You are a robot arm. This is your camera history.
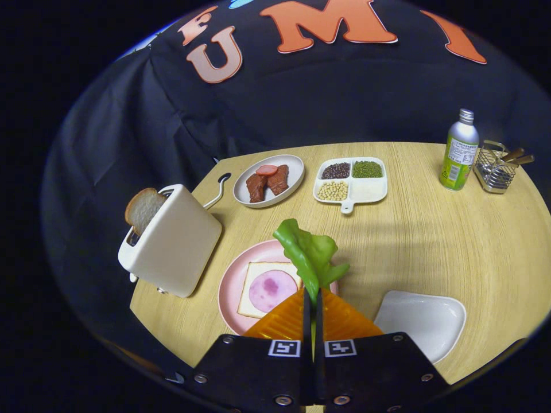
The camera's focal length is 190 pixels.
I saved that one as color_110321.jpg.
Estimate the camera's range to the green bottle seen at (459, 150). 189 millimetres
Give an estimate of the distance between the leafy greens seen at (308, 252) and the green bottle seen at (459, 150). 320 millimetres
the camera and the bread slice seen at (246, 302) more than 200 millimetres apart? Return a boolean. True
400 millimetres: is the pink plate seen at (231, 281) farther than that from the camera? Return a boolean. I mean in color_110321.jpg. False
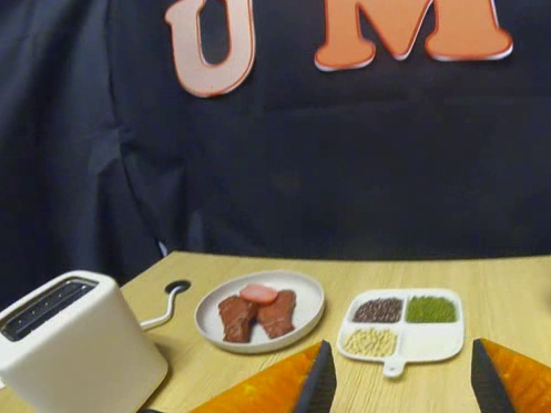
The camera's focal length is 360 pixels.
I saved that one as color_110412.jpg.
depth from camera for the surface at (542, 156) 505 millimetres
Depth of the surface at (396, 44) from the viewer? 572 millimetres
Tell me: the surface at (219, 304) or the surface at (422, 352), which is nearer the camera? The surface at (422, 352)
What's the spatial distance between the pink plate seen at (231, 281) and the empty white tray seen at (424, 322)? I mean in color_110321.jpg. 322 millimetres
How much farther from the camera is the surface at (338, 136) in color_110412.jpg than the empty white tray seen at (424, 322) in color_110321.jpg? 564 millimetres
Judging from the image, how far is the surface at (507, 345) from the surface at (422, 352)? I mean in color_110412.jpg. 105 millimetres
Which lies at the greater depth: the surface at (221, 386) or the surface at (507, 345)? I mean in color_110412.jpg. The surface at (221, 386)
